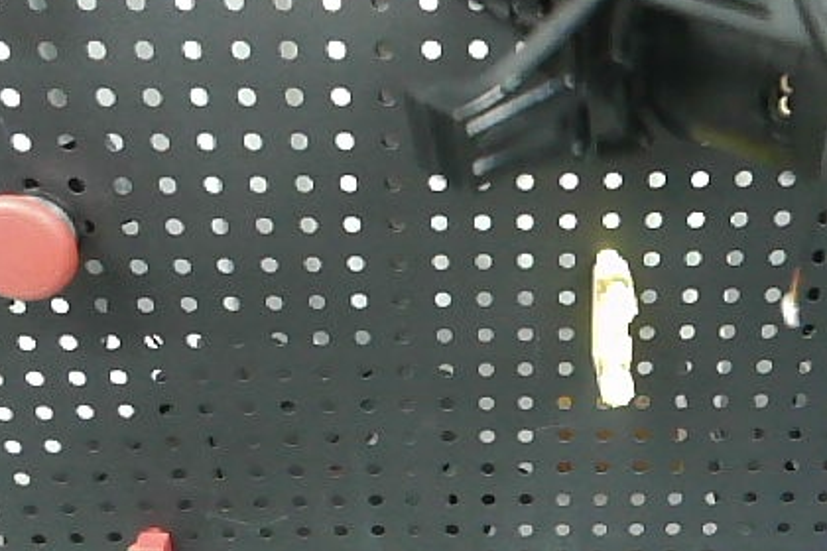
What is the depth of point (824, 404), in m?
0.39
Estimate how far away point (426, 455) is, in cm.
40.1
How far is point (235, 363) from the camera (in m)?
0.38
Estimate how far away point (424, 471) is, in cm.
40.4
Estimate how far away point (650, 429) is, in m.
0.40
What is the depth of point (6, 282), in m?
0.34
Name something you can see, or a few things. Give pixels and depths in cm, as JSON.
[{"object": "large red push button", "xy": [22, 248], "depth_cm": 32.9}]
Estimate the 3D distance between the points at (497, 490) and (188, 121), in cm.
19.0
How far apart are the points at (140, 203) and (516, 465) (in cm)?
17.8
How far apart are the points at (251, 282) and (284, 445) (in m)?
0.07
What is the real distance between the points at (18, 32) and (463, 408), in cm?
20.7
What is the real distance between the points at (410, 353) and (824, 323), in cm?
16.2
